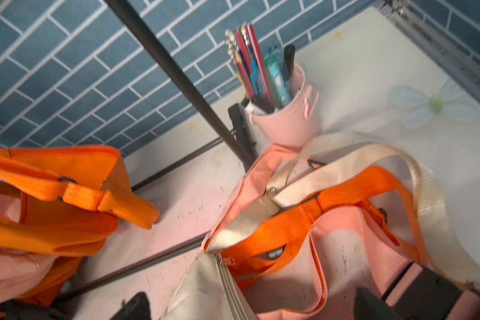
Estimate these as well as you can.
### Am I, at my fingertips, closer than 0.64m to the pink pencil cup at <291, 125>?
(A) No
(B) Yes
B

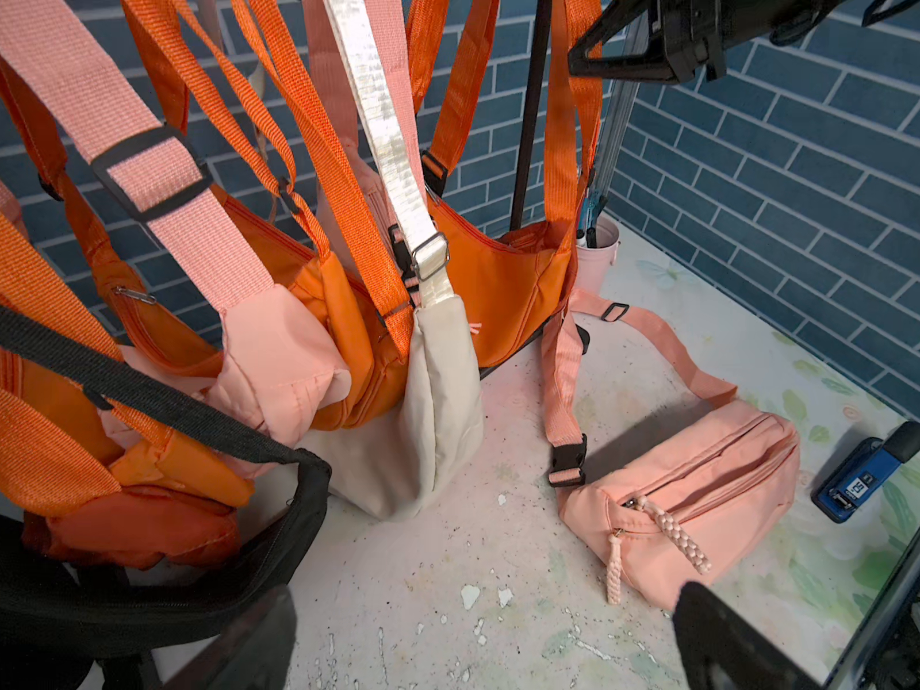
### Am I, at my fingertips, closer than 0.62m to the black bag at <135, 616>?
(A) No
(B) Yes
B

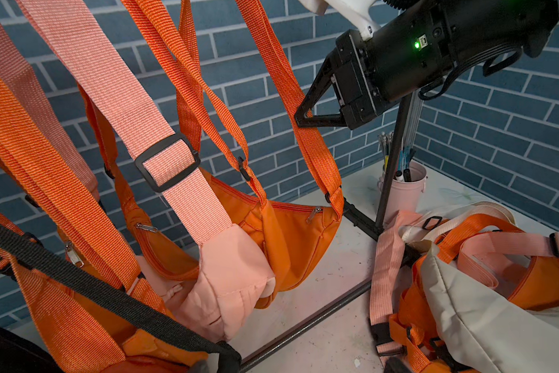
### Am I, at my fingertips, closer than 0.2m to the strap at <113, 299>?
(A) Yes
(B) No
A

